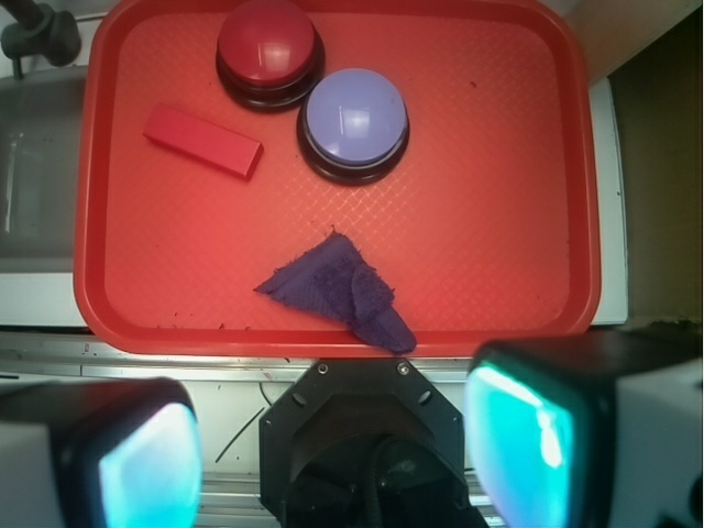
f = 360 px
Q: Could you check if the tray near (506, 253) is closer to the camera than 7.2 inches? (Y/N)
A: N
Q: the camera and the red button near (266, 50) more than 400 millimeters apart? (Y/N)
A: N
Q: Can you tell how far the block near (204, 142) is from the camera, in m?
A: approximately 0.266 meters
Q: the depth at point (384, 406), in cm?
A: approximately 23.9 centimeters
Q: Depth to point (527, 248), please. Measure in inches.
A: approximately 11.2 inches
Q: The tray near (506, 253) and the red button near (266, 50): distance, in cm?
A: approximately 23.7 centimeters
